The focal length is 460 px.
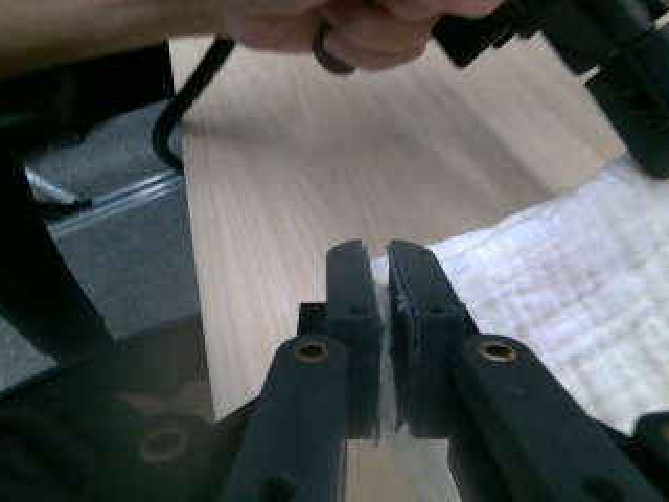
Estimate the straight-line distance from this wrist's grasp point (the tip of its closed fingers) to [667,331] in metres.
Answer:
0.08

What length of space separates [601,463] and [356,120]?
0.766 ft

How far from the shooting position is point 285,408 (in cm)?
5.8

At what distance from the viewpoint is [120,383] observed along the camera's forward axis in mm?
356

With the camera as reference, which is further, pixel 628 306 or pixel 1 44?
pixel 1 44

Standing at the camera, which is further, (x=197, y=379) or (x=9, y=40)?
(x=197, y=379)

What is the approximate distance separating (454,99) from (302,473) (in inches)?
9.52

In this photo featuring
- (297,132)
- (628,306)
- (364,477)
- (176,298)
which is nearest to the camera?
(628,306)

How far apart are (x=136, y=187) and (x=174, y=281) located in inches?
16.15

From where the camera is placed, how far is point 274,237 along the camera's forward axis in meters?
0.22

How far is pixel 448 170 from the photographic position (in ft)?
0.73

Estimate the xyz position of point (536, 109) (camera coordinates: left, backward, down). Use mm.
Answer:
(-104, -234, -73)

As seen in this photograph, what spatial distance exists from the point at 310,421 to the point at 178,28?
0.21 meters

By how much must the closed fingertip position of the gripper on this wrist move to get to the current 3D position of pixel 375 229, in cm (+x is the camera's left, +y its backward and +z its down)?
(-1.0, -9.7, -1.6)

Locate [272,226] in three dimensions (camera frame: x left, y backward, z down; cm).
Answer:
(3.0, -22.4, -1.2)

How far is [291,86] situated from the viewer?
293mm

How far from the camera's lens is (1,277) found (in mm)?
340

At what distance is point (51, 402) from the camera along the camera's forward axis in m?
0.36

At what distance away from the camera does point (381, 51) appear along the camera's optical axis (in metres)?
0.18

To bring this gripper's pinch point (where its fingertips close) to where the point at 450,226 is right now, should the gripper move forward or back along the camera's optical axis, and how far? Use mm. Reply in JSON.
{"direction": "forward", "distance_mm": 87}

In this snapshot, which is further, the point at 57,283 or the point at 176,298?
the point at 176,298

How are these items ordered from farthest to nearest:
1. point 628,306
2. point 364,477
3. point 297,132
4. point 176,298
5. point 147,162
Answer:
point 147,162
point 176,298
point 297,132
point 364,477
point 628,306

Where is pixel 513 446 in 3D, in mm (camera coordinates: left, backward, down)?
(-20, -52, 22)

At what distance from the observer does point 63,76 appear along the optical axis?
0.867 ft

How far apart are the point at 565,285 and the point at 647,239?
34 millimetres

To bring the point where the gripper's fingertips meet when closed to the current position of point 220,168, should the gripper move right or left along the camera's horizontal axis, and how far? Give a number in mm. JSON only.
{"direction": "left", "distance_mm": 74}
